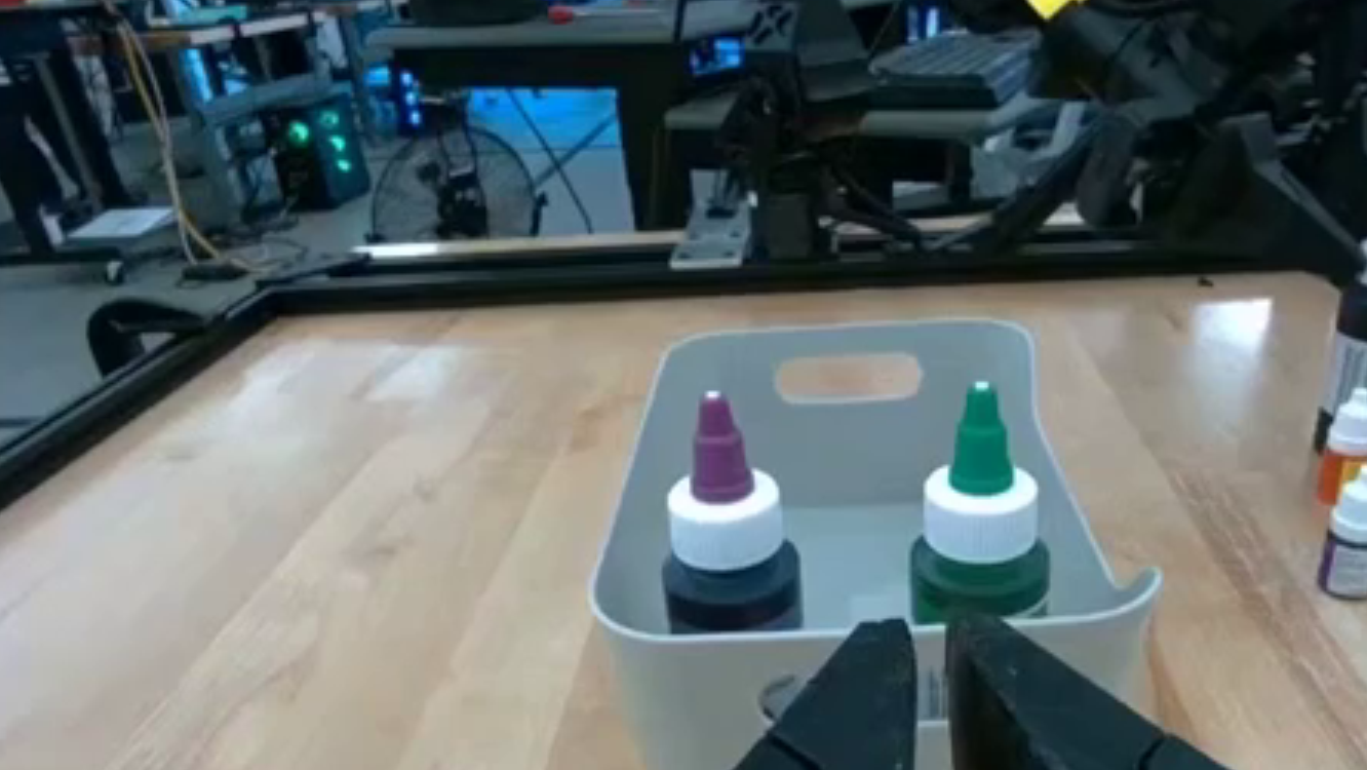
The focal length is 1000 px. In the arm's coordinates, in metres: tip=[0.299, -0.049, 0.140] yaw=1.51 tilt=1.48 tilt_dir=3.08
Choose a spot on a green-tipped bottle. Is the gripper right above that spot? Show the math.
Green-tipped bottle: at (980, 531)
Going straight down, the gripper lands: below the image
Error right in the image ≈ 0.026 m
Error up in the image ≈ 0.119 m
Image right, in the arm's axes = (cos(yaw), sin(yaw)) = (cos(1.51), sin(1.51)) = (0.061, 0.998)
Image up, in the arm's axes = (-sin(yaw), cos(yaw)) = (-0.998, 0.061)
Move = error right × image right + error up × image up = 0.026 × (0.061, 0.998) + 0.119 × (-0.998, 0.061) = (-0.117, 0.033) m
Target = tip + move = (0.299, -0.049) + (-0.117, 0.033) = (0.182, -0.016) m
Length of the move = √((-0.117)² + 0.033²) = 0.122 m
Lined up (within 0.02 m)? 0.122 ≥ 0.02, so no
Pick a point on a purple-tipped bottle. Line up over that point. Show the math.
Purple-tipped bottle: at (728, 531)
Going straight down, the gripper lands: below the image
Error right in the image ≈ -0.034 m
Error up in the image ≈ 0.117 m
Image right, in the arm's axes = (cos(yaw), sin(yaw)) = (cos(1.51), sin(1.51)) = (0.061, 0.998)
Image up, in the arm's axes = (-sin(yaw), cos(yaw)) = (-0.998, 0.061)
Move = error right × image right + error up × image up = -0.034 × (0.061, 0.998) + 0.117 × (-0.998, 0.061) = (-0.119, -0.027) m
Target = tip + move = (0.299, -0.049) + (-0.119, -0.027) = (0.180, -0.076) m
Length of the move = √((-0.119)² + (-0.027)²) = 0.122 m
Lined up to begin with (within 0.02 m)? 0.122 ≥ 0.02, so no
